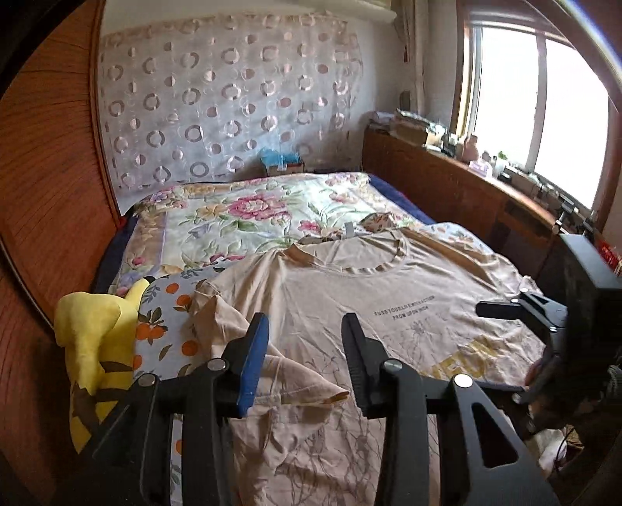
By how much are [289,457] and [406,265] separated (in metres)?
0.318

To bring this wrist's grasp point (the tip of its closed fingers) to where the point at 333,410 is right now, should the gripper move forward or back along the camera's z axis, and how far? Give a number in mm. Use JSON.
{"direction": "forward", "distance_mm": 61}

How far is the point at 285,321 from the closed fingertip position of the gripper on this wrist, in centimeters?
14.6

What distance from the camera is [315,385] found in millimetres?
210

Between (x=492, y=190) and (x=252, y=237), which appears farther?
(x=492, y=190)

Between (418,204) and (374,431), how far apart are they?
1815mm

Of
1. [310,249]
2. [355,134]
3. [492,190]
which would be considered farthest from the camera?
[355,134]

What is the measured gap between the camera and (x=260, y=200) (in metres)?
1.125

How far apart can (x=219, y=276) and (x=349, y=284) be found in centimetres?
18.0

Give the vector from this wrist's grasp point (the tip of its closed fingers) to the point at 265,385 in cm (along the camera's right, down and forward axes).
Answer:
(-3.7, 8.3, 7.7)

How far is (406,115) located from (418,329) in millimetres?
1862

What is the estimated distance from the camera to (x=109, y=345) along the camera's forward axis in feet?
0.962

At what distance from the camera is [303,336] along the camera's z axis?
0.255 metres

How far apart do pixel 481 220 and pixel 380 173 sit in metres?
1.062

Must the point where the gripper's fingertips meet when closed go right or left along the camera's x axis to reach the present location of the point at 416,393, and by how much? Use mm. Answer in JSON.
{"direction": "right", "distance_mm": 33}

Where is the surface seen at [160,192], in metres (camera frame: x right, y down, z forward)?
(-0.780, -0.373, 1.092)

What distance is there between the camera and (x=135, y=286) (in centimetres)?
49.3

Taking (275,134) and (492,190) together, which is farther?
(275,134)

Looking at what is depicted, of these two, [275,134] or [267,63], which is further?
[275,134]

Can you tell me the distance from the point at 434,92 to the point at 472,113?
1.324 ft

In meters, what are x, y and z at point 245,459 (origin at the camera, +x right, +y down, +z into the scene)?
(-0.050, 0.166, 0.147)

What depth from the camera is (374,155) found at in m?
2.009

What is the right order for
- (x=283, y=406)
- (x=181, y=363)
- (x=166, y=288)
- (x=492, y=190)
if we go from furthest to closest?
(x=492, y=190)
(x=166, y=288)
(x=181, y=363)
(x=283, y=406)

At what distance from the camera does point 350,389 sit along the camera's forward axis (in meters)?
0.209

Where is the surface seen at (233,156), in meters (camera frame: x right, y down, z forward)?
(-0.580, -0.862, 1.772)

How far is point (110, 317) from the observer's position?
30.9 centimetres

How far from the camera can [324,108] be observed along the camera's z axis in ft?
5.749
